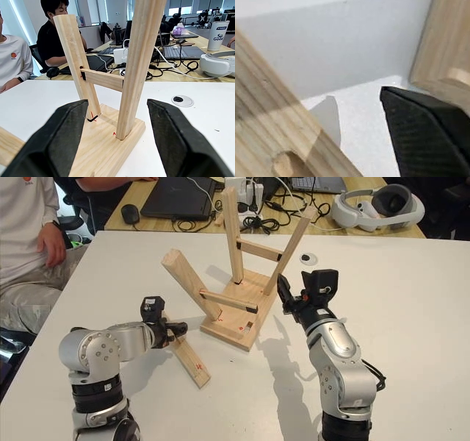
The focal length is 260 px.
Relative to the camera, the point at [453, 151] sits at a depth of 66 millimetres.
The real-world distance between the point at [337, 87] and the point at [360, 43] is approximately 27 millimetres.
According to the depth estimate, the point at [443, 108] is 77 millimetres from the camera.
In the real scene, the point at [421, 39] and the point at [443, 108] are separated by 86 millimetres, point to point.
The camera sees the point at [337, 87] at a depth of 134 millimetres.
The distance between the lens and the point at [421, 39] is 155 millimetres.
